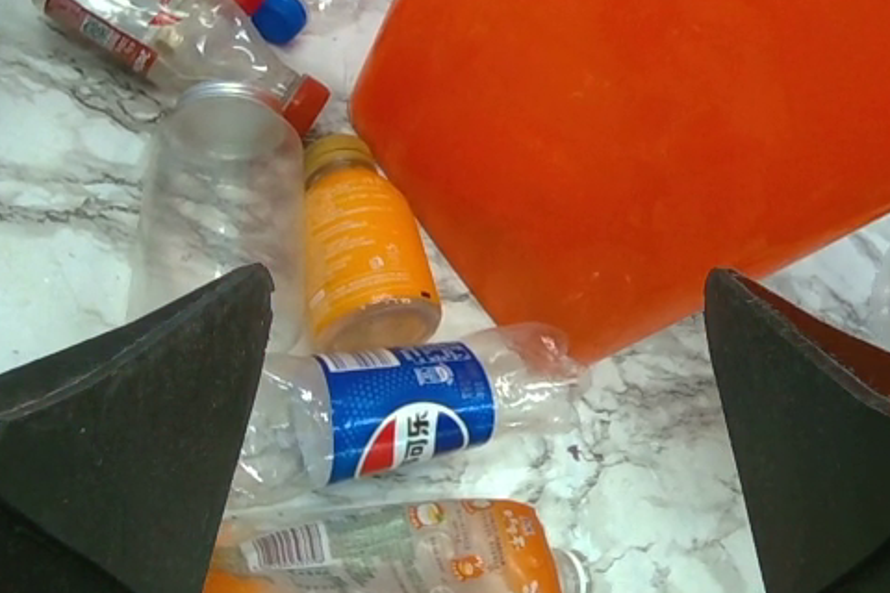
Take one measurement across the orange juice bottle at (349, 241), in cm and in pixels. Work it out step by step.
Physical size ≈ 5.5 cm
Edge pixels: (306, 245), (419, 236)
Size in the image = √((419 − 306)² + (245 − 236)²) = 113 px
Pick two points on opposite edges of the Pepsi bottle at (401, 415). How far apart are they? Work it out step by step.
Physical size ≈ 5.1 cm
Edge pixels: (386, 349), (413, 462)
Size in the image = √((413 − 386)² + (462 − 349)²) = 116 px
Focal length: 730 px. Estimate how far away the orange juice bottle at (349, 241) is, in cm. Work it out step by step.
Depth = focal length × physical size ÷ size in the image = 730 × 5.5 ÷ 113 = 35.5 cm
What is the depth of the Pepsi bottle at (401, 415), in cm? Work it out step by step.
Depth = focal length × physical size ÷ size in the image = 730 × 5.1 ÷ 116 = 32.1 cm
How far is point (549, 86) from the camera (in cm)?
33.4
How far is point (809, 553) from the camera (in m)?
0.10
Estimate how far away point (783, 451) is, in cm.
10.6
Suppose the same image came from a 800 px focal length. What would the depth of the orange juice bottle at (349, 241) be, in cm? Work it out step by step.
Depth = focal length × physical size ÷ size in the image = 800 × 5.5 ÷ 113 = 38.9 cm
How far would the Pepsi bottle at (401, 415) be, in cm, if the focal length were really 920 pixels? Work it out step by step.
Depth = focal length × physical size ÷ size in the image = 920 × 5.1 ÷ 116 = 40.4 cm
